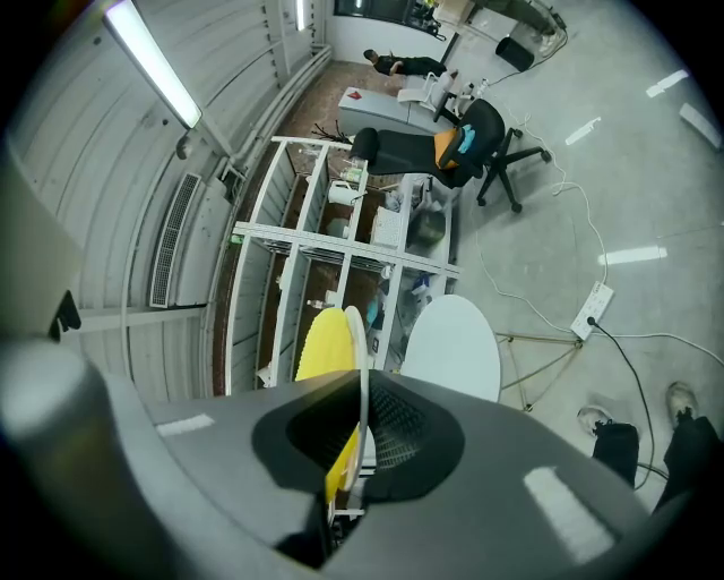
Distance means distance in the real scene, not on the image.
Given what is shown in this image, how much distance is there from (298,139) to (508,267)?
2.05 metres

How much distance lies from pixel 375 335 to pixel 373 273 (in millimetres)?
741

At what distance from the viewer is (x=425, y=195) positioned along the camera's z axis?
53.04 inches

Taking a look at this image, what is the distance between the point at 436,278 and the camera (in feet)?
4.80

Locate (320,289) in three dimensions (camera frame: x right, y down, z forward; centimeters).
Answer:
(-49.2, 2.7, 190.4)

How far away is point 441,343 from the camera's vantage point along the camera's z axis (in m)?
0.52

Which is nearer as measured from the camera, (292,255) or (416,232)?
(292,255)

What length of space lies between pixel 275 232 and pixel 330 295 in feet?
2.19

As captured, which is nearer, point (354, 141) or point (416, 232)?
point (354, 141)

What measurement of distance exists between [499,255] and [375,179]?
173.1cm

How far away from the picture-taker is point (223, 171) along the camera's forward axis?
1368mm

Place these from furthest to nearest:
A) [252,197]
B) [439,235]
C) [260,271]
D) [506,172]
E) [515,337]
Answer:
[252,197] → [260,271] → [439,235] → [506,172] → [515,337]

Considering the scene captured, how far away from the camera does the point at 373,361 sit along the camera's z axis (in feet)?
4.56

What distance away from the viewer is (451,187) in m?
0.96

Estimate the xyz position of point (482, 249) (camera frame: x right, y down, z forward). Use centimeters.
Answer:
(92.2, -28.9, 115.6)

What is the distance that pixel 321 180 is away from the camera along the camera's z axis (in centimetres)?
154.0

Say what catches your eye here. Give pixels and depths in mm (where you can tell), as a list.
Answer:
- table [453,347]: 463 mm
- corn [321,347]

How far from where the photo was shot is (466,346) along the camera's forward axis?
401 millimetres
